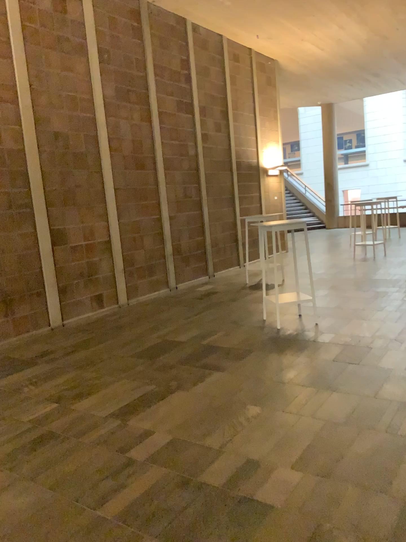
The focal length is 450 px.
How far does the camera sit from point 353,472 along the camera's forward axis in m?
2.37

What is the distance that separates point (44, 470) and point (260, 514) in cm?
130

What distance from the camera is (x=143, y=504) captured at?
7.40 feet

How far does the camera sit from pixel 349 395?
3252 mm

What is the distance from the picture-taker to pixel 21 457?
2793mm

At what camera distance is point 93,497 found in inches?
92.2

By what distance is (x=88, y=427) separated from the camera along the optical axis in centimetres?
311

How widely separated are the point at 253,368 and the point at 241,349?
534mm

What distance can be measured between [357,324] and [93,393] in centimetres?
284

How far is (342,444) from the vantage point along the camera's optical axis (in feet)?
8.63

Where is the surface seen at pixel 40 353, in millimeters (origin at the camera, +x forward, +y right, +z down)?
(4746, -1716, 882)

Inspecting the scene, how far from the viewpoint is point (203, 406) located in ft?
10.7

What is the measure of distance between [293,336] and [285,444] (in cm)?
208

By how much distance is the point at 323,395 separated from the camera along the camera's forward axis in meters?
3.28

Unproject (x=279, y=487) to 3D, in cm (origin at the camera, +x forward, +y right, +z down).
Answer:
(230, 38, 110)

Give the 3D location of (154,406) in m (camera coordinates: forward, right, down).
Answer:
(3.35, -0.37, 1.01)

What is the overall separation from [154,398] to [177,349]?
1.13m
